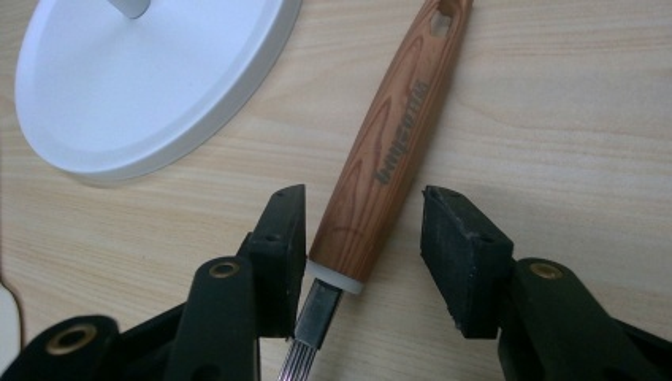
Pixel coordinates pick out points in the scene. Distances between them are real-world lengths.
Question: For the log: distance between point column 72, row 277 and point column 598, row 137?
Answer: 9.6 inches

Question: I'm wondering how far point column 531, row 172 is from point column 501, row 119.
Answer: 0.9 inches

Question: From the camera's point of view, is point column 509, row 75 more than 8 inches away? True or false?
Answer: False

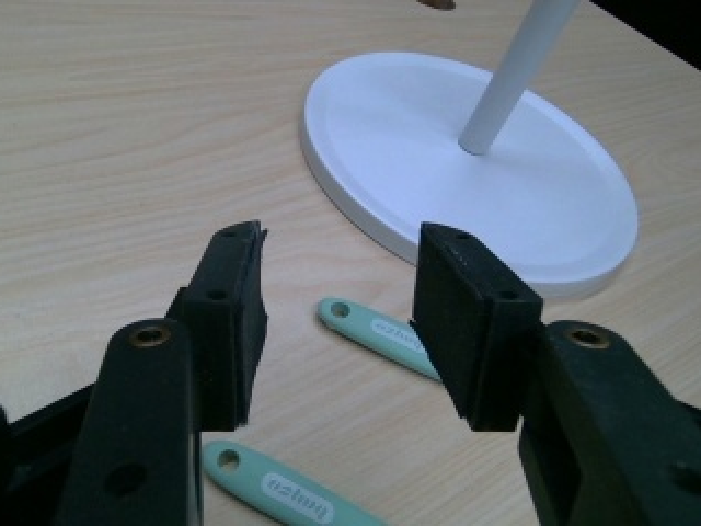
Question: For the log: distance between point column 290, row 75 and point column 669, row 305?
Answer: 10.3 inches

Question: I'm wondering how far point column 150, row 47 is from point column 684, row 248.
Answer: 14.1 inches

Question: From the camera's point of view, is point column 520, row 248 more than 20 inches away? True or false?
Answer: False

